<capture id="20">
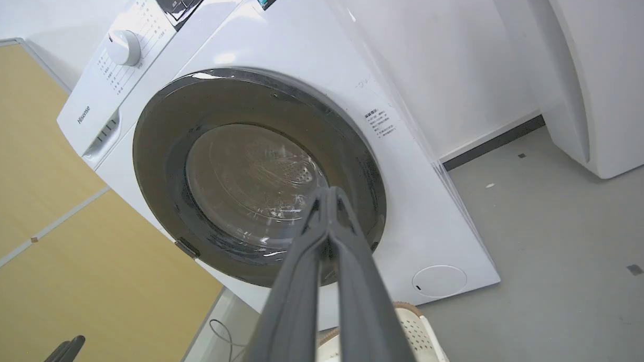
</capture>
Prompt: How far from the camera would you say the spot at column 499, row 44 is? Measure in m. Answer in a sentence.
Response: The camera depth at the spot at column 499, row 44 is 0.724 m.

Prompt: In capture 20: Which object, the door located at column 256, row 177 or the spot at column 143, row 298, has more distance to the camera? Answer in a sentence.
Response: Of the door located at column 256, row 177 and the spot at column 143, row 298, the camera is farther from the spot at column 143, row 298.

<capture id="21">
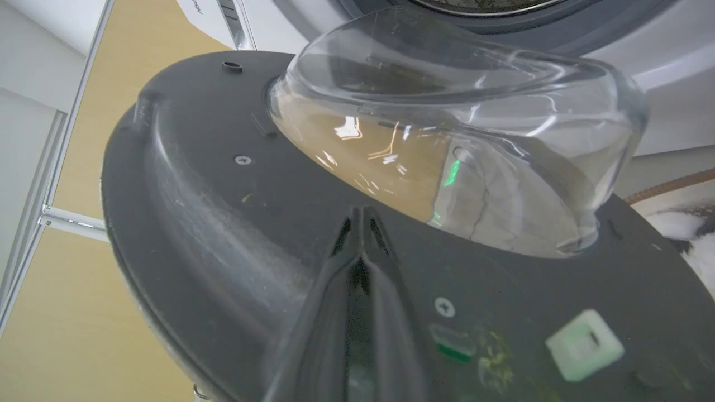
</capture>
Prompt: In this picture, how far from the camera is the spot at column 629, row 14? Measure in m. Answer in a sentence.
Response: The distance from the camera to the spot at column 629, row 14 comes out to 0.246 m.

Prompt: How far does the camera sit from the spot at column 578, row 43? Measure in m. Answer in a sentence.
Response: Looking through the camera, the spot at column 578, row 43 is about 0.295 m away.

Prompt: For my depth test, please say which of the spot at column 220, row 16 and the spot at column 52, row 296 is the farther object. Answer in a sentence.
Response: Seen from the camera, of the spot at column 220, row 16 and the spot at column 52, row 296 the further one is the spot at column 52, row 296.

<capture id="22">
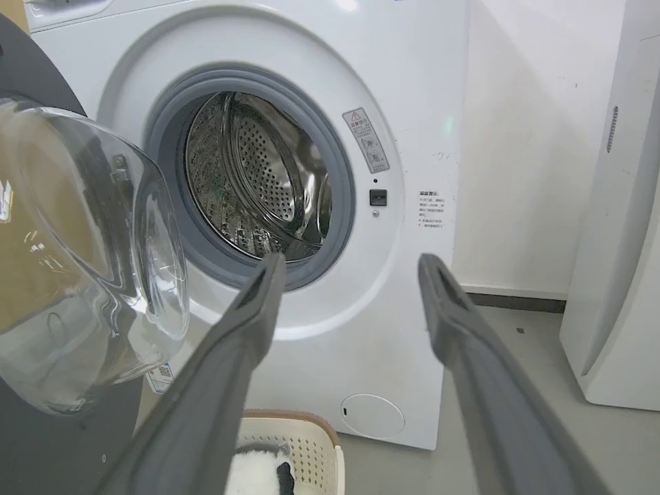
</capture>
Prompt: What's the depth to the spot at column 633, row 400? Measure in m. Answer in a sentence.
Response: The camera sees the spot at column 633, row 400 at a depth of 0.610 m.

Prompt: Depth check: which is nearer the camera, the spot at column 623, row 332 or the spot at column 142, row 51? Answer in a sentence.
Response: Between the spot at column 142, row 51 and the spot at column 623, row 332, the nearer to the camera turns out to be the spot at column 142, row 51.

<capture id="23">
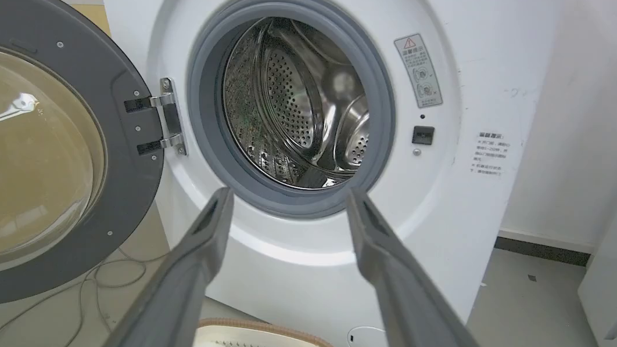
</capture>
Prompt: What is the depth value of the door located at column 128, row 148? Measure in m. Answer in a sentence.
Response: The distance from the camera to the door located at column 128, row 148 is 0.450 m.

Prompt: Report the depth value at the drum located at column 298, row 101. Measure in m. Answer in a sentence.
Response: The photo places the drum located at column 298, row 101 at a depth of 0.810 m.

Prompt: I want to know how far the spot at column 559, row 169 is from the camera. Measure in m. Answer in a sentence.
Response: Measured from the camera, the spot at column 559, row 169 is 0.731 m away.

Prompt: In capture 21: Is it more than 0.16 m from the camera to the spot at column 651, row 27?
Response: yes

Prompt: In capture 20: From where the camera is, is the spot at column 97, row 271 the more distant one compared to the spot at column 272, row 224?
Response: yes

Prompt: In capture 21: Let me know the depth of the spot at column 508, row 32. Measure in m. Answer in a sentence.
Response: The camera is separated from the spot at column 508, row 32 by 0.369 m.

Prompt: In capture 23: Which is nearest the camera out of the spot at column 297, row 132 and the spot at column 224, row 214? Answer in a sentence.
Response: Weighing the spot at column 297, row 132 against the spot at column 224, row 214 for camera distance, the nearer is the spot at column 224, row 214.

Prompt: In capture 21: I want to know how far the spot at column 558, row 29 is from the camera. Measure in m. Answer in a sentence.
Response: Along the camera's viewing axis, the spot at column 558, row 29 is 0.310 m out.

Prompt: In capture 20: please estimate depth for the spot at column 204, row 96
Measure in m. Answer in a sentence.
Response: The distance from the camera to the spot at column 204, row 96 is 0.395 m.

